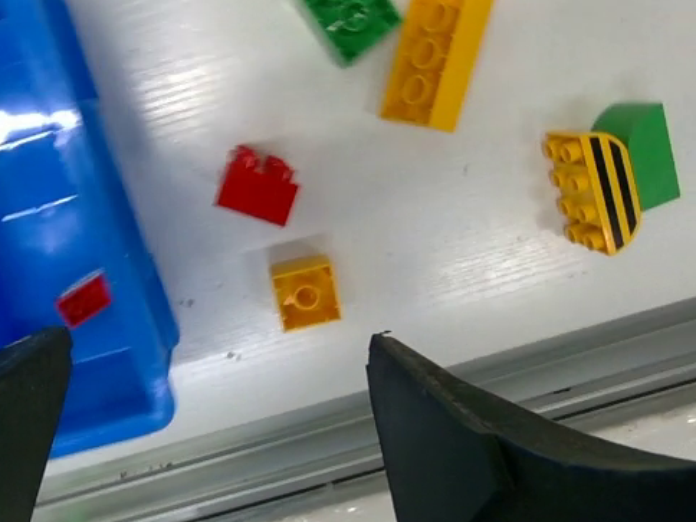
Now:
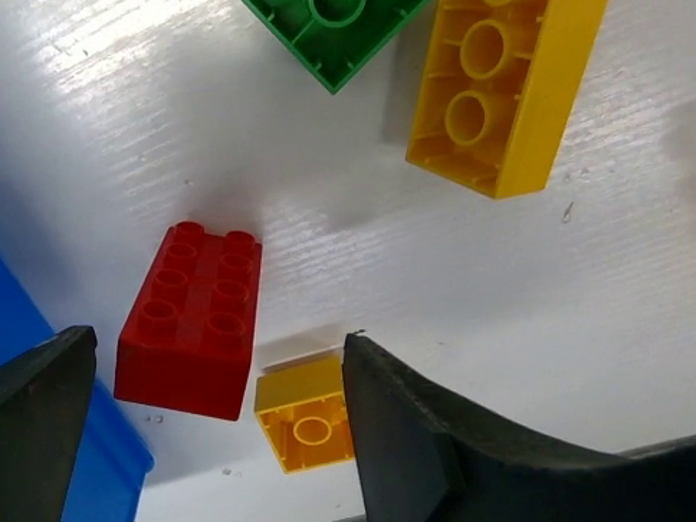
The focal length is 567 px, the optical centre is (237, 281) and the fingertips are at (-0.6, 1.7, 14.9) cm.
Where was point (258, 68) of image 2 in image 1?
[305, 57]
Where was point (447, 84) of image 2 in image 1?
[404, 74]
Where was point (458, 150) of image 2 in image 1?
[409, 106]
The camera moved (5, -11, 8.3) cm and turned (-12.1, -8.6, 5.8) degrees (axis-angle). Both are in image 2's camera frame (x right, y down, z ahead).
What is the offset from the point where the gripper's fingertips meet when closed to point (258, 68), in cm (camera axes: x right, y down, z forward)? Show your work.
Same point in image 1: (305, 57)
Lens distortion: small
Corrected for the turn = (305, 57) rotated by (12.1, 8.6, -5.8) degrees = (374, -118)
Disparity in y = -118 - 68 = -186 px
Pixels from centre = -118 - 281 = -399 px
Depth = (focal length * move down - pixels from centre * move ahead) / disparity = (567 * (-11) - (-399) * 8.3) / (-186) = (-6237 - (-3311.7)) / (-186) = -2925.3 / (-186) = 15.7 cm
Right of the camera = (x - centre x) * depth / focal length = (258 - 237) * 15.7 / 567 = 0.6 cm
Down from the camera = (y - centre y) * depth / focal length = (68 - 281) * 15.7 / 567 = -5.9 cm
From the fingertips = (right, down, depth) - fingertips = (0.6, -5.9, 15.7) - (-0.6, 1.7, 14.9) = (1.2, -7.6, 0.8) cm
Between the fingers? no
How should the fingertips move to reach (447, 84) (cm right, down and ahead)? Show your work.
Same point in image 1: (404, 74)
Lens distortion: small
Corrected for the turn = (404, 74) rotated by (12.1, 8.6, -5.8) degrees = (495, -118)
Disparity in y = -118 - 84 = -202 px
Pixels from centre = -118 - 281 = -399 px
Depth = (focal length * move down - pixels from centre * move ahead) / disparity = (567 * (-11) - (-399) * 8.3) / (-202) = (-6237 - (-3311.7)) / (-202) = -2925.3 / (-202) = 14.5 cm
Right of the camera = (x - centre x) * depth / focal length = (447 - 237) * 14.5 / 567 = 5.4 cm
Down from the camera = (y - centre y) * depth / focal length = (84 - 281) * 14.5 / 567 = -5.0 cm
From the fingertips = (right, down, depth) - fingertips = (5.4, -5.0, 14.5) - (-0.6, 1.7, 14.9) = (6.0, -6.7, -0.4) cm
Between the fingers? no
